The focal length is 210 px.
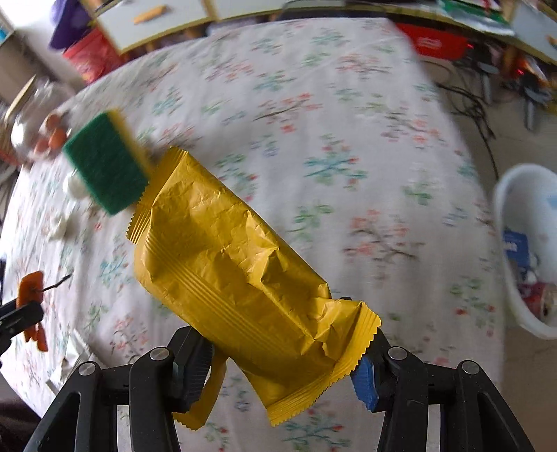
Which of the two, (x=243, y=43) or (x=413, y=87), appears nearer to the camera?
(x=413, y=87)

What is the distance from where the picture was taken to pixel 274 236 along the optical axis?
83 millimetres

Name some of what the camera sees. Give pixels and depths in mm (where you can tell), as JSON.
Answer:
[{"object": "white bin", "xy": [526, 243]}, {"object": "crumpled yellow snack wrapper", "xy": [230, 264], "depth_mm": 81}]

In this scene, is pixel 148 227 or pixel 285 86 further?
pixel 285 86

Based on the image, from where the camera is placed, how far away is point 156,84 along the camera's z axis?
25.6 centimetres

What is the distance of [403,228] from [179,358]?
0.156 meters

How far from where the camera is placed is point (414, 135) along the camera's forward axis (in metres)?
0.172

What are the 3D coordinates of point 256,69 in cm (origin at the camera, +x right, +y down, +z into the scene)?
(-2.4, -18.6, 22.7)

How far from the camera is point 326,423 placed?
123mm

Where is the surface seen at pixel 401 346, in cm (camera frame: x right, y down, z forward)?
(8.1, 7.5, 13.1)

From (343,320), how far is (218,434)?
150mm

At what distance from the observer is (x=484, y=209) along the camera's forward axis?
0.143 m

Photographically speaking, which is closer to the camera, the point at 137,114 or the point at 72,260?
the point at 72,260

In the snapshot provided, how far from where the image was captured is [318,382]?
2.97 inches

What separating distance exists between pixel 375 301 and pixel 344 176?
0.303 feet

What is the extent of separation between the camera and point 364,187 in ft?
0.548

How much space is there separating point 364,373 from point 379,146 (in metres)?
0.167

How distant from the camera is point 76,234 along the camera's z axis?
0.673 ft
